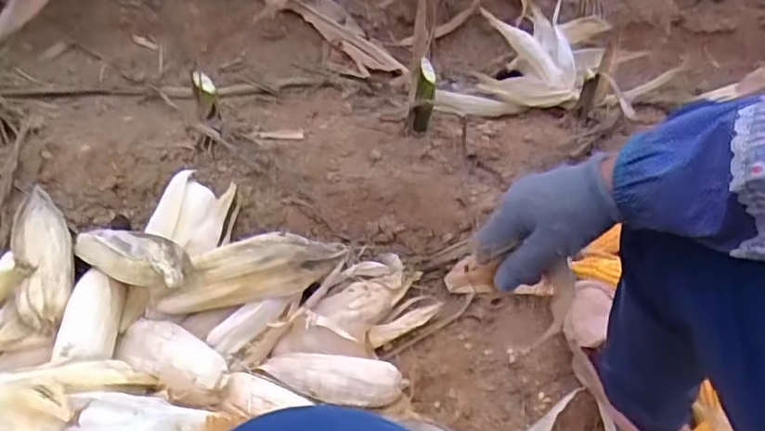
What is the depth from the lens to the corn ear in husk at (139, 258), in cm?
77.0
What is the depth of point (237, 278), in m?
0.749
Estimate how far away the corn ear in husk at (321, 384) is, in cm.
76.9
